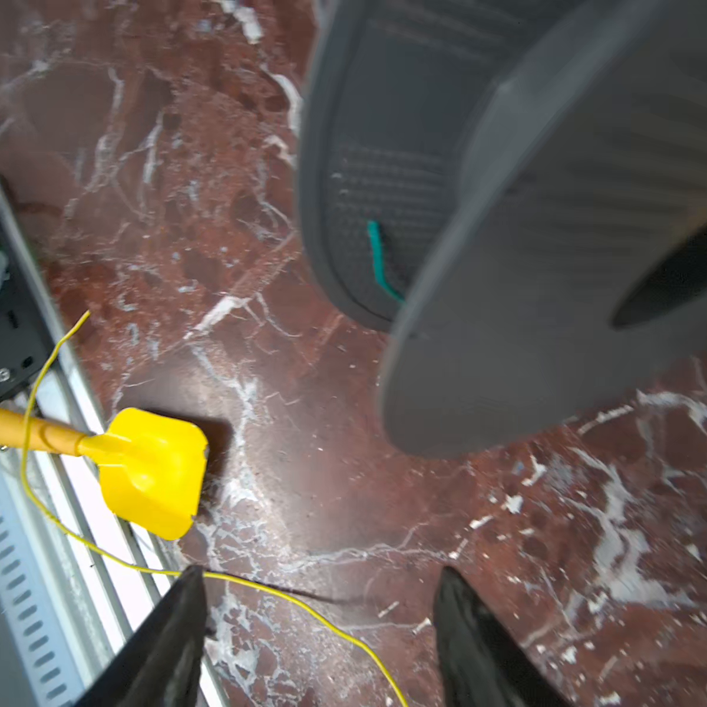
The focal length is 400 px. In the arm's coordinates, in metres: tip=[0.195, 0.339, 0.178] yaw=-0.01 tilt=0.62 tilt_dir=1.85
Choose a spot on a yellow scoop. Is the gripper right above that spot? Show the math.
Yellow scoop: at (150, 452)
Where the gripper would land: (363, 472)
Error right in the image ≈ -0.146 m
Error up in the image ≈ 0.012 m
Image right, in the arm's axes = (cos(yaw), sin(yaw)) = (cos(-0.01), sin(-0.01)) = (1.000, -0.010)
Image up, in the arm's axes = (-sin(yaw), cos(yaw)) = (0.010, 1.000)
Move = error right · image right + error up · image up = -0.146 · (1.000, -0.010) + 0.012 · (0.010, 1.000) = (-0.146, 0.013) m
New position = tip + move = (0.195, 0.339) + (-0.146, 0.013) = (0.049, 0.352) m
Length of the move = √((-0.146)² + 0.013²) = 0.147 m
Lined up (within 0.02 m)? 0.147 ≥ 0.02, so no
